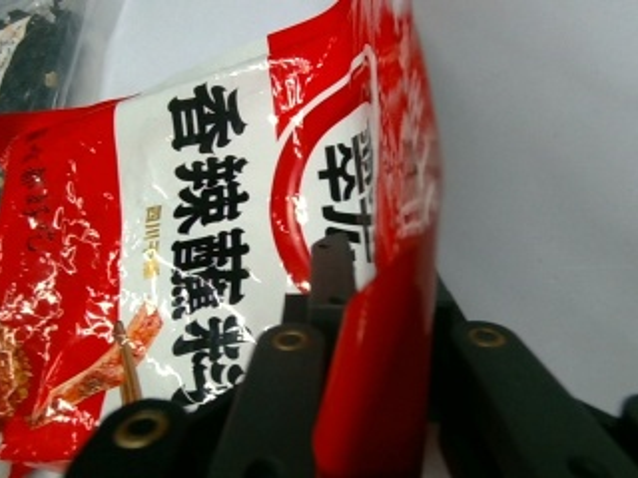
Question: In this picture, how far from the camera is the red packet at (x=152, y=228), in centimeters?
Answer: 14.7

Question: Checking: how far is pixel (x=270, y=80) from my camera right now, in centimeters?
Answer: 15.5

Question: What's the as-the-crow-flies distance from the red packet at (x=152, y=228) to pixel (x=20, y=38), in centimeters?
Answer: 17.2

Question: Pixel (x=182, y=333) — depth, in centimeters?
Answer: 12.9

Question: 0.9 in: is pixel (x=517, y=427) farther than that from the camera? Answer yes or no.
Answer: yes

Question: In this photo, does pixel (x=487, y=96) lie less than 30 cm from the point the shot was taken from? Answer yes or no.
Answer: yes

